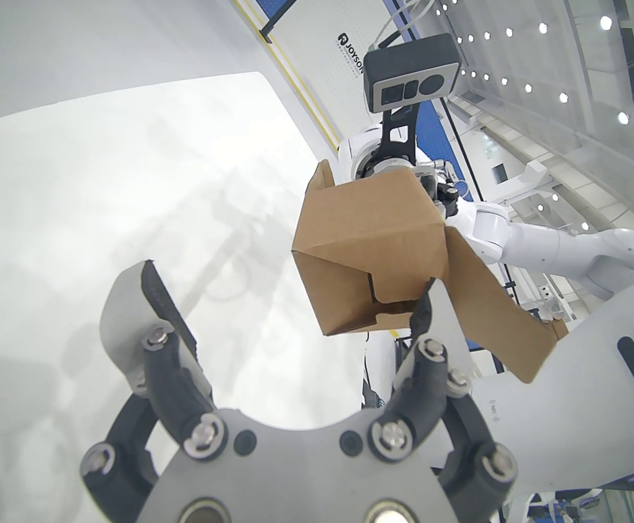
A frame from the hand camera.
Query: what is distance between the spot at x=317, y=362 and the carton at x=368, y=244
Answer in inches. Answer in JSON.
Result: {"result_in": 12.6}
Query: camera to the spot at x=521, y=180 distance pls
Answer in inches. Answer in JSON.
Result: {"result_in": 191.2}
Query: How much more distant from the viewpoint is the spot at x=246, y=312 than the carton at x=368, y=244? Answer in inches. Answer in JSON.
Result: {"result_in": 7.2}
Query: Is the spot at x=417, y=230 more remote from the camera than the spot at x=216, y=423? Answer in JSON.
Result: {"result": true}
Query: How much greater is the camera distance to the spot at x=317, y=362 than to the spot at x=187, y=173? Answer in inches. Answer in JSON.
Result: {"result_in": 3.6}
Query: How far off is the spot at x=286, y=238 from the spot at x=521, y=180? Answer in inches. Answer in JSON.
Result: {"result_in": 242.9}
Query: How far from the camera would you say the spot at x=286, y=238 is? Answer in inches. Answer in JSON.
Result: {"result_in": 17.4}
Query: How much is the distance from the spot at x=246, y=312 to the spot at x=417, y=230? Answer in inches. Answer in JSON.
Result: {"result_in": 9.7}
